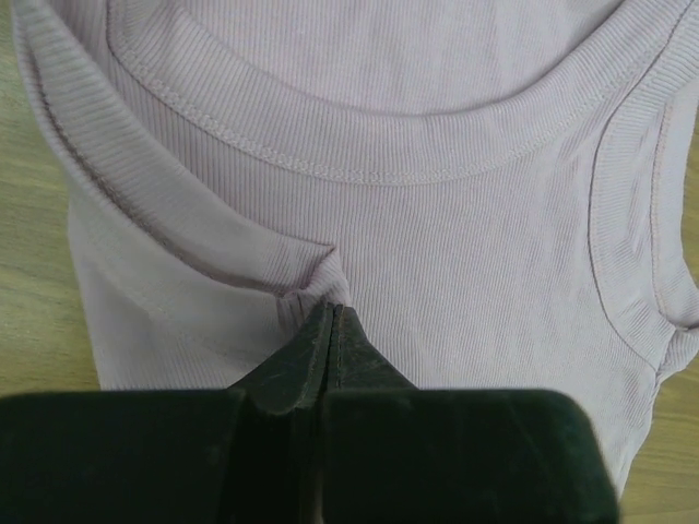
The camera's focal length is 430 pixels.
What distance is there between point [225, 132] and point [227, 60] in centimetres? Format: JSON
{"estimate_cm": 2.1}
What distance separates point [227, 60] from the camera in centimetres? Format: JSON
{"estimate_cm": 12.7}
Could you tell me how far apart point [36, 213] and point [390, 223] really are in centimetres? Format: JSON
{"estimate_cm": 11.2}
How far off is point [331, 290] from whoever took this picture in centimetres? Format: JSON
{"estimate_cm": 15.3}
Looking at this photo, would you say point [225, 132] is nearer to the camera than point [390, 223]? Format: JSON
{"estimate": true}
